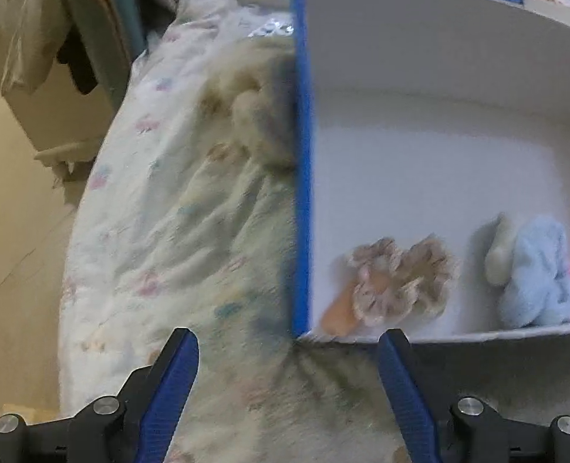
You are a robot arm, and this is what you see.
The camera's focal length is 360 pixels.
how far away is the point at (175,374) from the camera in this shot
Answer:
9.4 cm
Which of these is closer to the viewer: the point at (516,44) or the point at (121,7)?
Answer:
The point at (516,44)
Hey, which is nearer the camera, the point at (509,190) or the point at (486,310)?
Answer:
The point at (486,310)
